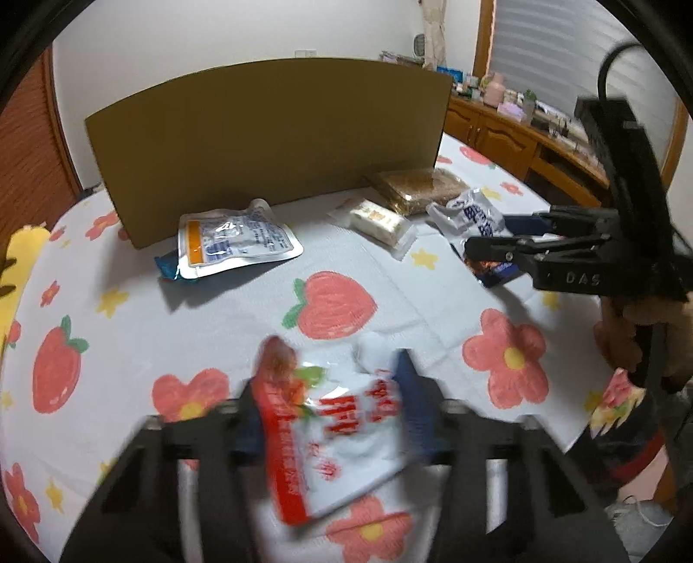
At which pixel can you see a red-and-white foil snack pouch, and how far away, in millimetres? x=334, y=438, 101 mm
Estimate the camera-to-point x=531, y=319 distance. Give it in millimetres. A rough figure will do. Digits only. 151
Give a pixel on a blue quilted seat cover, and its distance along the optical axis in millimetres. no blue quilted seat cover in view
